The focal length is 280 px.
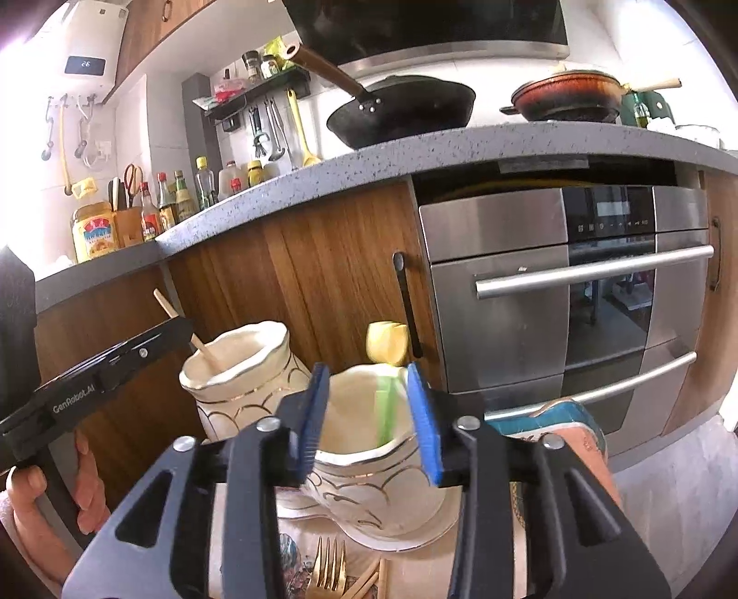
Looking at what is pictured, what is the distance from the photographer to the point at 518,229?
0.320m

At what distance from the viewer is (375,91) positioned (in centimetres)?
41.8

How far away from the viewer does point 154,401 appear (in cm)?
38.7

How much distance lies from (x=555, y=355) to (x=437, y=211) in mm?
286

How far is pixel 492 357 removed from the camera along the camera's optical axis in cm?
38.9

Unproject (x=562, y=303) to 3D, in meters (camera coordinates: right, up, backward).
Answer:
(0.282, -0.002, -0.337)

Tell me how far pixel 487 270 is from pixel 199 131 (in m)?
1.126

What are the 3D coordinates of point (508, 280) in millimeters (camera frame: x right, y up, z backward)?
(171, 26, -308)

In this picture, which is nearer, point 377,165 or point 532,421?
point 532,421

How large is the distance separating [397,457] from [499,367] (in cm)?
33.6

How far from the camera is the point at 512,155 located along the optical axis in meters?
0.265

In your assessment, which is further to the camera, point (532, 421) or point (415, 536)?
point (532, 421)

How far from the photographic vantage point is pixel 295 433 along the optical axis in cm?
7.5

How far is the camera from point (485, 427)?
7.4cm

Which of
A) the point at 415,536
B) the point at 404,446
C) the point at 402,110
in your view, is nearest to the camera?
the point at 404,446

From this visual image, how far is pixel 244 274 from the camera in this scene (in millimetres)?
427

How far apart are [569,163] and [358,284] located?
422 millimetres

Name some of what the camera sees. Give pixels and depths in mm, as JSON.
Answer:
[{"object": "yellow utensil", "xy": [386, 350], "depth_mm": 169}]
